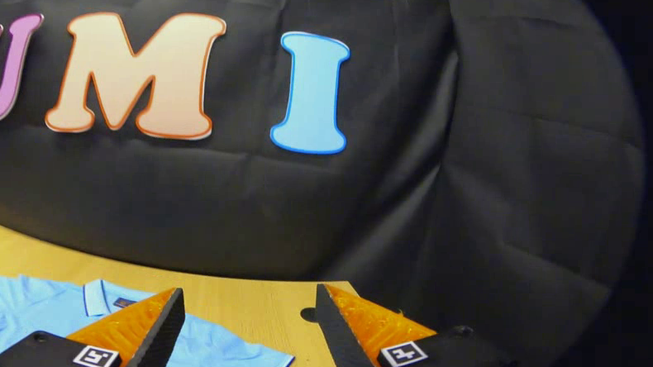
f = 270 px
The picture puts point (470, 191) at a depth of 697 millimeters.
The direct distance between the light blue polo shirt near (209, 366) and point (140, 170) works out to 420 millimeters.
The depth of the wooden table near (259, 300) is 475 millimeters.
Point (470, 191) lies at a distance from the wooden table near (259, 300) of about 643 millimeters.
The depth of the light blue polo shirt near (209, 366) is 267 millimeters.
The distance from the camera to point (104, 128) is 356 millimeters.
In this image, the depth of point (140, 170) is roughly 413 millimeters.
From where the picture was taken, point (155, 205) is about 441 millimeters away.
